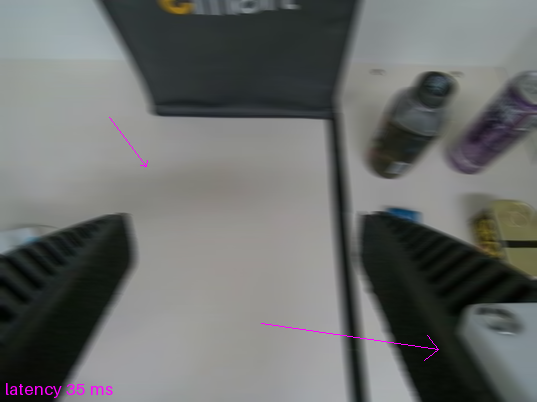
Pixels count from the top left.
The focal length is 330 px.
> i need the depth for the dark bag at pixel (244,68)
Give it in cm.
45.7
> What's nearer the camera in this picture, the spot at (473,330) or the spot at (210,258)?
spot at (473,330)
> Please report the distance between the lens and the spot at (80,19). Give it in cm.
52.8
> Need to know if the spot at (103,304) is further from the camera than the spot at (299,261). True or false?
false
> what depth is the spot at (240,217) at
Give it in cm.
46.8
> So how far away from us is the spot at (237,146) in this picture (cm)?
51.9
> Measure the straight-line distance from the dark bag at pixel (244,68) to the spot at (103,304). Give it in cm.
42.3
